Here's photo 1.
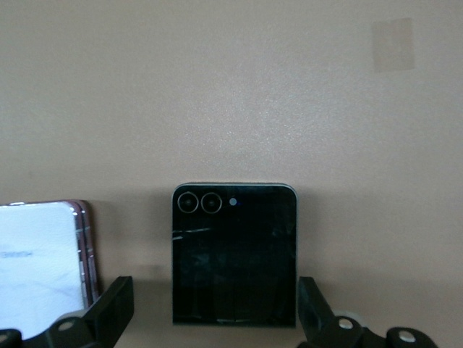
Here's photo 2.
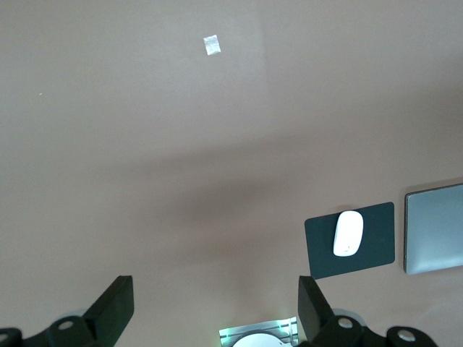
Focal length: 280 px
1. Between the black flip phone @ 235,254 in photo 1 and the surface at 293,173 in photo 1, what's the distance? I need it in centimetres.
5.8
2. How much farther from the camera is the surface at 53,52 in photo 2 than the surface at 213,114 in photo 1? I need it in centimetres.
32.0
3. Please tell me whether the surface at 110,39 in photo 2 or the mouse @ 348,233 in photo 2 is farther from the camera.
mouse @ 348,233 in photo 2
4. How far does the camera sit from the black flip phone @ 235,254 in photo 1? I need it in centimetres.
15.9
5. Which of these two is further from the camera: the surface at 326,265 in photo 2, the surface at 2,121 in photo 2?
surface at 326,265 in photo 2
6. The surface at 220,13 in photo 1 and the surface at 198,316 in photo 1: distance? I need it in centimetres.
17.8
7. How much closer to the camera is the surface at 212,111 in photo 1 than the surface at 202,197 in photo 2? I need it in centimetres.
41.9
